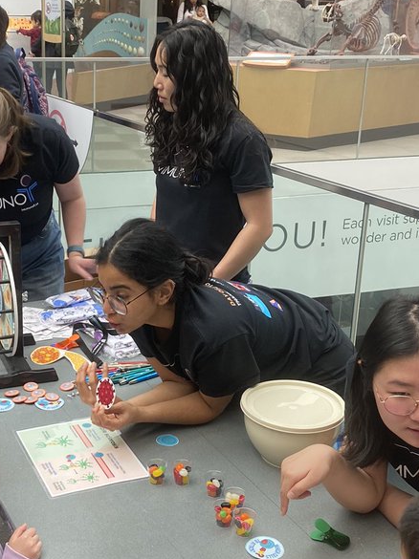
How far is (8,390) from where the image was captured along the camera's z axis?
182 cm

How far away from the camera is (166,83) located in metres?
2.21

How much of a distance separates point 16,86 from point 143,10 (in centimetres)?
544

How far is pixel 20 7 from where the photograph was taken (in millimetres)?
8232

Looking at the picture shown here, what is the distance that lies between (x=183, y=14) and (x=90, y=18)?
6.04 feet

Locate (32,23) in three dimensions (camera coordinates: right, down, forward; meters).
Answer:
(-1.80, -2.60, 7.80)

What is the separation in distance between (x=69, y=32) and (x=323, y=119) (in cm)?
266

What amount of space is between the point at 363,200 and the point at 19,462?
1530 millimetres

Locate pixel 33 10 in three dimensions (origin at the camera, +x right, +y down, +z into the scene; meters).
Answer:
(-1.90, -2.91, 8.28)

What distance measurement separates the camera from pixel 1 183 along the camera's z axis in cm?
224

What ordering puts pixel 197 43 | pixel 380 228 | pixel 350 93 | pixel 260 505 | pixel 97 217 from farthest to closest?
pixel 350 93, pixel 97 217, pixel 380 228, pixel 197 43, pixel 260 505

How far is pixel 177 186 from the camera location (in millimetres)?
2308

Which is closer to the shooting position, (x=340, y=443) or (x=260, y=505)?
(x=260, y=505)

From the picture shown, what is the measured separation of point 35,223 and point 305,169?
4.51 meters

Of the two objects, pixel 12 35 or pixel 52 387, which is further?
pixel 12 35

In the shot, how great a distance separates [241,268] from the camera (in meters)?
2.30

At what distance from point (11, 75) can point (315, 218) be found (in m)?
1.39

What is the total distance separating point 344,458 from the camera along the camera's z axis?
1426 millimetres

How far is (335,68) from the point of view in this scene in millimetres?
7218

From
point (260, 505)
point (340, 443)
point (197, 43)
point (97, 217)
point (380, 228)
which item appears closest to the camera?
point (260, 505)

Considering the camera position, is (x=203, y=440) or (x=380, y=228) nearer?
(x=203, y=440)

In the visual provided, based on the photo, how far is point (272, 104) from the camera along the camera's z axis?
742 cm

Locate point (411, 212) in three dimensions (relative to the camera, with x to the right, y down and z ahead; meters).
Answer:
(0.59, -0.20, 2.38)
